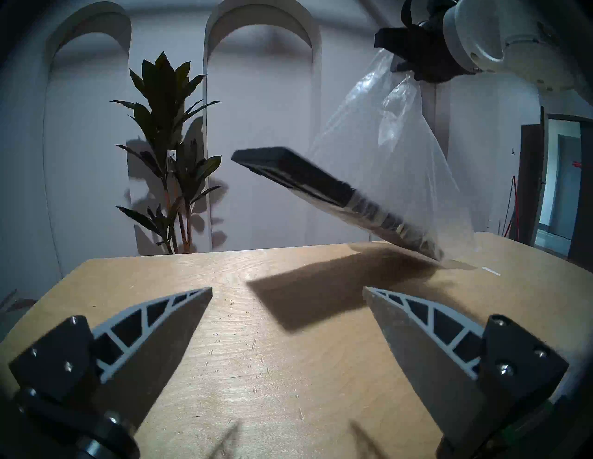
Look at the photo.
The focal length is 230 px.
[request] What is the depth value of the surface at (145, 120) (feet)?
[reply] About 3.6 feet.
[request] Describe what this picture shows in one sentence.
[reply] A clear plastic bag with a dark, flat object in it is held by a robotic gripper above a light wooden table, with another gripper's two fingers in the foreground and a leafy plant by a white wall behind.
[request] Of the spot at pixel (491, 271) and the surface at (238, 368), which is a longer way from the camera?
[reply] The spot at pixel (491, 271).
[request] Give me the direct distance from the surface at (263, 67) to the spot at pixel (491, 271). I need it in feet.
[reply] About 5.9 feet.
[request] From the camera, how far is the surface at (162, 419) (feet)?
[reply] About 0.5 feet.
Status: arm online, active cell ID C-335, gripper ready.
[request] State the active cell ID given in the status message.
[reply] C-335
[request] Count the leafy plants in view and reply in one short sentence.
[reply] There is one leafy plant.
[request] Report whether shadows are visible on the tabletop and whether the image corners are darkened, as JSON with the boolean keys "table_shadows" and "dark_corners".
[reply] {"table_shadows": true, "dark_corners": true}
